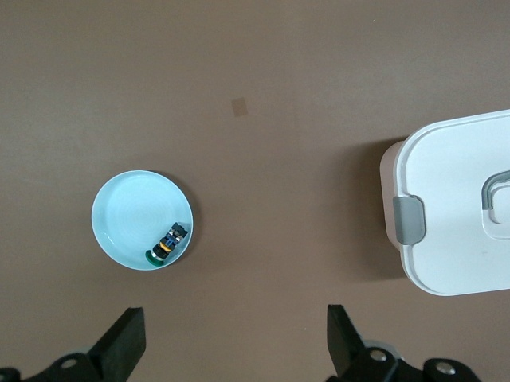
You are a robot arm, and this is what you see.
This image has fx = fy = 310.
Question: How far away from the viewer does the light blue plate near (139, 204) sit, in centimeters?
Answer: 56.6 centimeters

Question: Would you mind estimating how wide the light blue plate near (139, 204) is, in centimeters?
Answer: 18.6 centimeters

